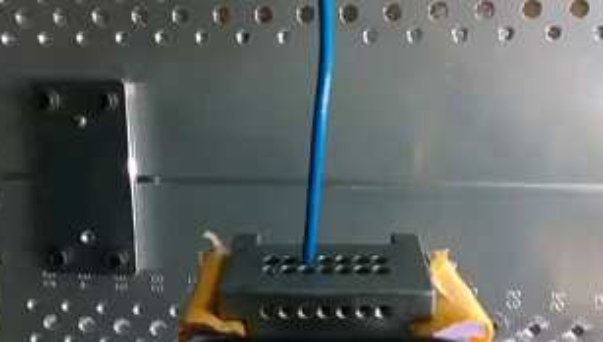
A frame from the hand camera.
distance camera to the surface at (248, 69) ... 285 mm
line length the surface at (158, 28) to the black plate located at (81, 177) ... 85 mm
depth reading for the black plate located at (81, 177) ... 303 mm
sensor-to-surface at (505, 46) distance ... 265 mm
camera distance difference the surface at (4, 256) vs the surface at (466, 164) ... 44 mm
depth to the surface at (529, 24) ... 262 mm
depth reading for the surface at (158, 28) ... 288 mm
